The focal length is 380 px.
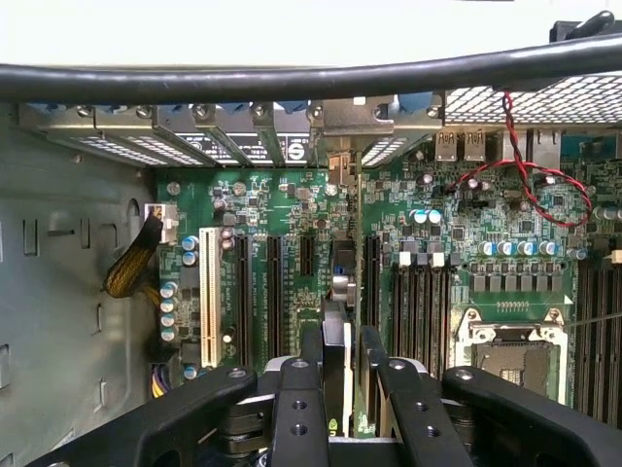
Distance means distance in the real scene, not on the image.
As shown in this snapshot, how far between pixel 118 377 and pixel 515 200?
261 mm

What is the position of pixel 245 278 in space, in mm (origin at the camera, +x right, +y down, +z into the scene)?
(-40, 25, 239)

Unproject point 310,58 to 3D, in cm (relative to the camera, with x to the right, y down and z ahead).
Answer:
(0.0, -4.3, 9.1)

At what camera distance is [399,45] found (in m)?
0.09

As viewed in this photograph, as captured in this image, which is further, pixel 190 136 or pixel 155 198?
pixel 155 198

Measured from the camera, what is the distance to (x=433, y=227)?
247 millimetres

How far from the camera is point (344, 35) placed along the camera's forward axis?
0.09 metres

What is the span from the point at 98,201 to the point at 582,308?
0.971ft

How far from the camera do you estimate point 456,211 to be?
24.7 cm

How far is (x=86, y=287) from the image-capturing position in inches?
7.00

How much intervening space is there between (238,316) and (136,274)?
79mm

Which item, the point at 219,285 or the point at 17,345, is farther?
the point at 219,285

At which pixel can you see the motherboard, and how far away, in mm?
(283, 208), 245 mm

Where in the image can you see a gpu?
(337,286)

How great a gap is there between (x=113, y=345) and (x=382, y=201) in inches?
6.96

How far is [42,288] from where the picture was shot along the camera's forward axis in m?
0.15

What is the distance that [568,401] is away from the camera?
0.25m

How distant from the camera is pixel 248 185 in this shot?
0.799 ft

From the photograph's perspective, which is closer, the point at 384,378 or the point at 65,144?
the point at 384,378
